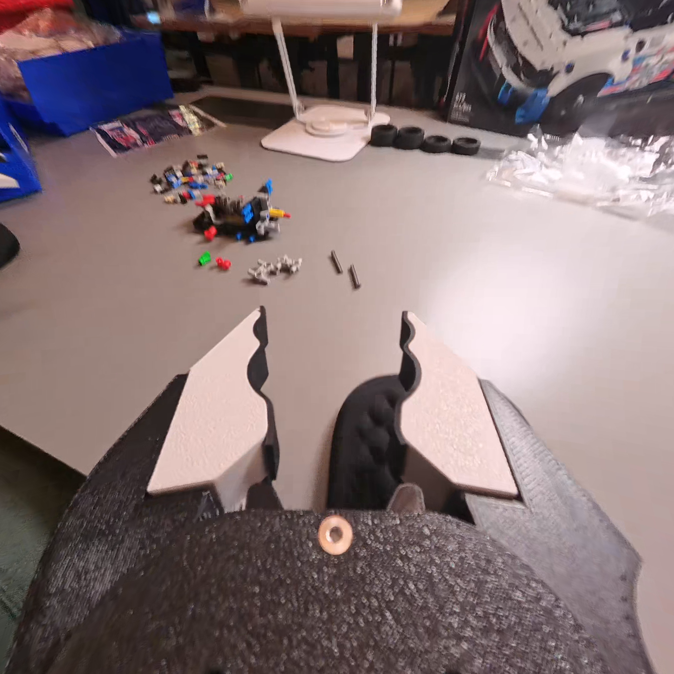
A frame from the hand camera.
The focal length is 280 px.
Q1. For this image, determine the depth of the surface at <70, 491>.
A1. 0.173 m

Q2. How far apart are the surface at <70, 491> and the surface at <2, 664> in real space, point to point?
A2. 0.072 m

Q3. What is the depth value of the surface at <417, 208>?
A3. 0.356 m

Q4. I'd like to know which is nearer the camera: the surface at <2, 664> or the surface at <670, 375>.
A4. the surface at <2, 664>

